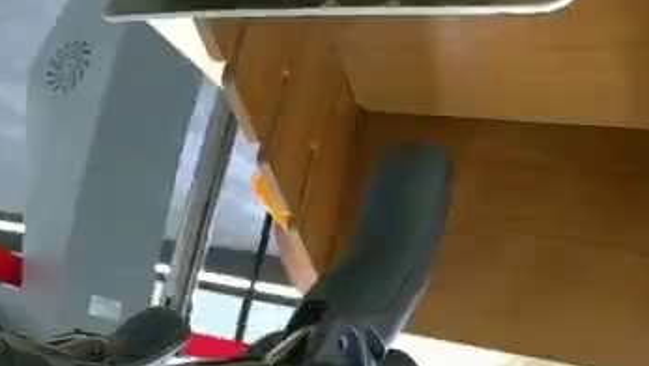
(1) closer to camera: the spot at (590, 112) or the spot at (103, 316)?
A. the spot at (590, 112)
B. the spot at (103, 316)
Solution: A
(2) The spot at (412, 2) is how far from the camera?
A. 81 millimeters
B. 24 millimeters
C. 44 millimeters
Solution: A
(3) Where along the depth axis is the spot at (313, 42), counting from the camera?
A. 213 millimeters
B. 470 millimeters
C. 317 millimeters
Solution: A
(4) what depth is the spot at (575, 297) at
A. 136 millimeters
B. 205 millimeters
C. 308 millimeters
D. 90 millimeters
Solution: B
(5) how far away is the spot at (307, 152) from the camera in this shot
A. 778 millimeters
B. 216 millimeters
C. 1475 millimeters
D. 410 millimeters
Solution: B
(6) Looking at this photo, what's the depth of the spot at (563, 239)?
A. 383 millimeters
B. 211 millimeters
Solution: B
